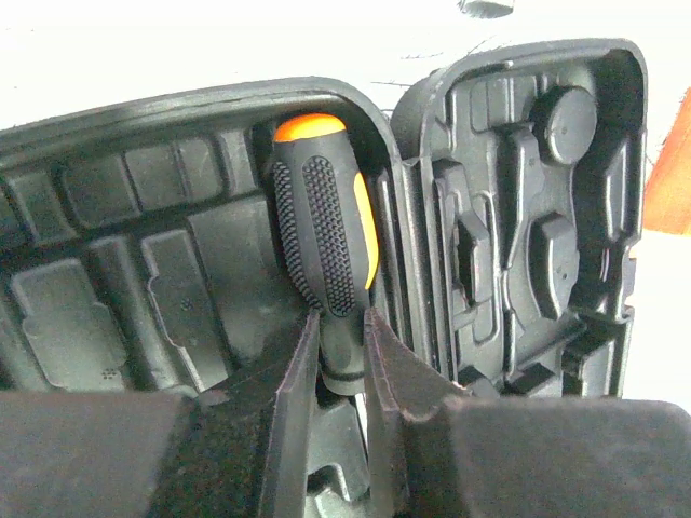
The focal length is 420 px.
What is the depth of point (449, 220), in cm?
16.2
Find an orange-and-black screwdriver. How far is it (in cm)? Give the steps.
Location: (322, 200)
Endpoints: (306, 114), (343, 316)
Apparent span = sqrt((343 - 306)**2 + (316 - 114)**2) = 205 px
Physical span ~ 6.3 cm
Distance = focal length * physical span / apparent span = 420 * 6.3 / 205 = 12.9 cm
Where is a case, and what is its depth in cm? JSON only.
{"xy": [145, 280], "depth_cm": 11.4}
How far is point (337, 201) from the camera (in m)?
0.125
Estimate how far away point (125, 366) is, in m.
0.117
